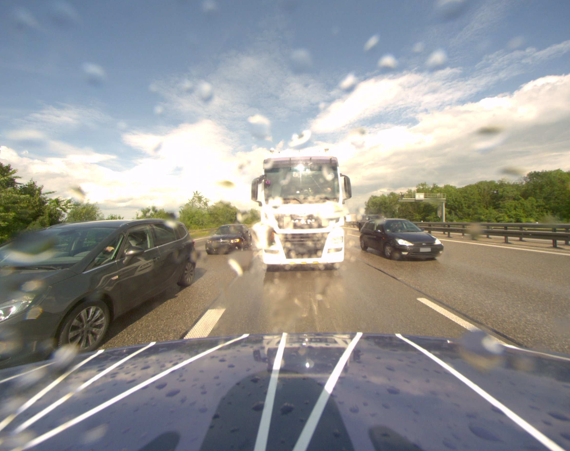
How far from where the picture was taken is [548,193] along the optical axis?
229 feet

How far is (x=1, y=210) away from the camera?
1118cm

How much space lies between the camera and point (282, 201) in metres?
7.32

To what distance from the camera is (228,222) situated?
2234 inches

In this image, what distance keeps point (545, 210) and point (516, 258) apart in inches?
3624

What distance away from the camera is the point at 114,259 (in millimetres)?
3207

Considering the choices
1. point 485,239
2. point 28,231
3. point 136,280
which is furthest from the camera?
point 485,239

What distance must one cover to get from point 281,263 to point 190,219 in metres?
34.6

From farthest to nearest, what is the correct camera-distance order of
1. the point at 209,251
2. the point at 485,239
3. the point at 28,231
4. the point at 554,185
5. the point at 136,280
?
the point at 554,185, the point at 485,239, the point at 28,231, the point at 209,251, the point at 136,280

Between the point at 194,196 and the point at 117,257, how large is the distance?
164ft

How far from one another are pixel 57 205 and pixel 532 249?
105 feet

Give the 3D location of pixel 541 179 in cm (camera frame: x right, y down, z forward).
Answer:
(8359, -1512, 7157)

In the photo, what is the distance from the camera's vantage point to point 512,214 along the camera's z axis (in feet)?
225

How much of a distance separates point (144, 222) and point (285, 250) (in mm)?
22855

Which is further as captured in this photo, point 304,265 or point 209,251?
point 209,251

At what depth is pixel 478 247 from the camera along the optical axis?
10828 millimetres

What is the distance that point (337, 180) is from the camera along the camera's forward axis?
664 centimetres

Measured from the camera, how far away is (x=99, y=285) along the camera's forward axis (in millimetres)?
2891

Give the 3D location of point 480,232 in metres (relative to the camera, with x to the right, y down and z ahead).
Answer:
(11.08, 0.40, 12.46)

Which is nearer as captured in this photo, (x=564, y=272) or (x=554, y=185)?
(x=564, y=272)

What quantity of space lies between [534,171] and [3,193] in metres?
118

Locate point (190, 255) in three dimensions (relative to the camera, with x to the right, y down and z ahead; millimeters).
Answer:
(-2338, 733, 5467)

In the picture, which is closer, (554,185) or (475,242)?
(475,242)
